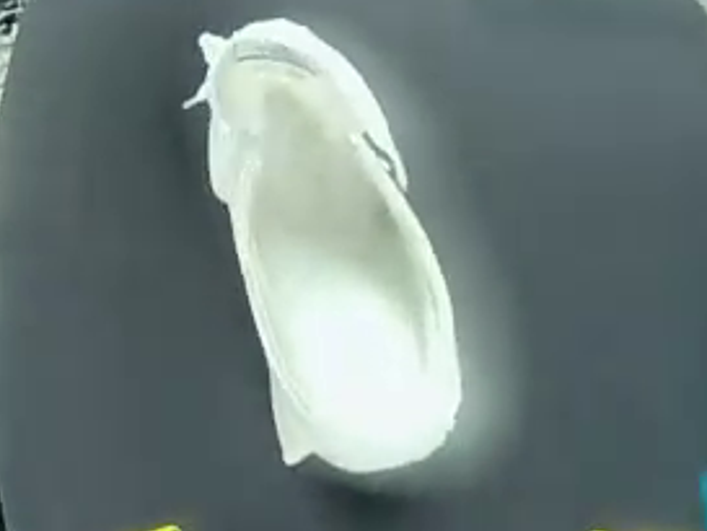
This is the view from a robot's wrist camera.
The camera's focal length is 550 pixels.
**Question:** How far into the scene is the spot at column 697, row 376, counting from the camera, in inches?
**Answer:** Close to 12.0 inches.

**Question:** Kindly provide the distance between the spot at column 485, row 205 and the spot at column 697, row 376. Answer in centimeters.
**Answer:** About 18.3 centimeters apart.

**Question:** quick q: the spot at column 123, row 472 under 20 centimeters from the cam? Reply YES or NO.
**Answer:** NO

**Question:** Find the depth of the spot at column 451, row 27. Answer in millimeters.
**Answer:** Around 412 millimeters.

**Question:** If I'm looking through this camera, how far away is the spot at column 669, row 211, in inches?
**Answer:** Its depth is about 14.0 inches.

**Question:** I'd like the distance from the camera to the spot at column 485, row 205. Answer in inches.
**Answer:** The camera is 13.5 inches from the spot at column 485, row 205.

